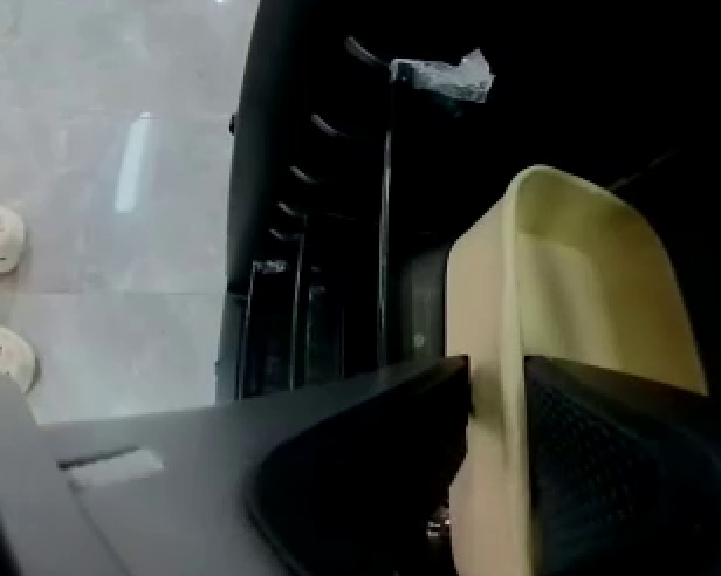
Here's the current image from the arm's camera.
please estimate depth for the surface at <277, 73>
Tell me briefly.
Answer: About 7.4 inches from the camera.
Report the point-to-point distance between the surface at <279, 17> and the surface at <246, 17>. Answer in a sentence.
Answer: They're about 40.3 inches apart.
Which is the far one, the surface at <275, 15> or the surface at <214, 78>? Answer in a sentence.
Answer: The surface at <214, 78>, it's more distant.
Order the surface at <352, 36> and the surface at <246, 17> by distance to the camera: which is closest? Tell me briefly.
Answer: The surface at <352, 36>.
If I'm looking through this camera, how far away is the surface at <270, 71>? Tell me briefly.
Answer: Close to 7.3 inches.
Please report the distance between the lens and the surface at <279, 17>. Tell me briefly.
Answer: Maybe 5.9 inches.
